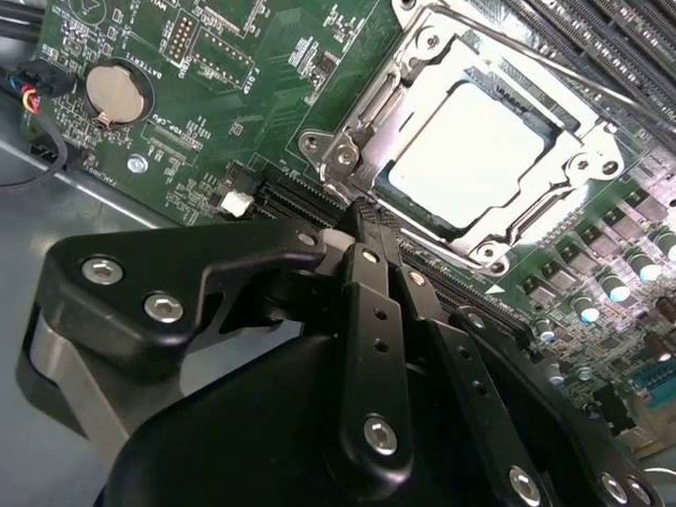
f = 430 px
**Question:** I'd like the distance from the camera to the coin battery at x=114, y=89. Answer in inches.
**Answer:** Approximately 5.7 inches.

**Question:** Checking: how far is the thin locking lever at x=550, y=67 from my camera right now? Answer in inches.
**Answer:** About 5.3 inches.

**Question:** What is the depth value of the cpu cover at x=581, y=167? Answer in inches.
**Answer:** The camera is 5.9 inches from the cpu cover at x=581, y=167.

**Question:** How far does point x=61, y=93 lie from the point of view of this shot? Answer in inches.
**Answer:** Around 5.7 inches.

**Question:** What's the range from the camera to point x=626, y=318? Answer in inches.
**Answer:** 7.6 inches from the camera.

